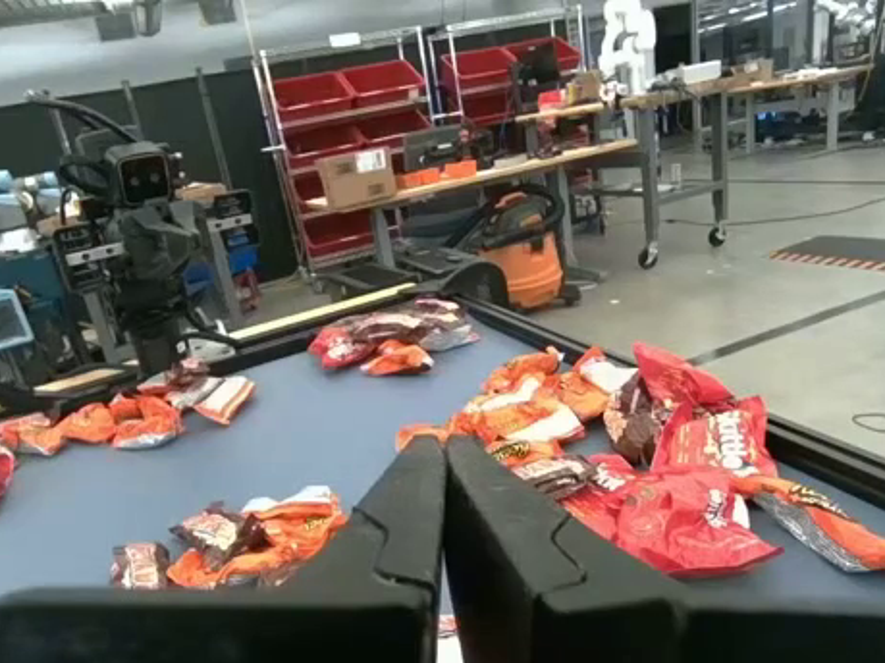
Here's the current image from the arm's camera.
Figure out the distance from the fingertips to the orange wrapper at (x=857, y=550). -> 284 mm
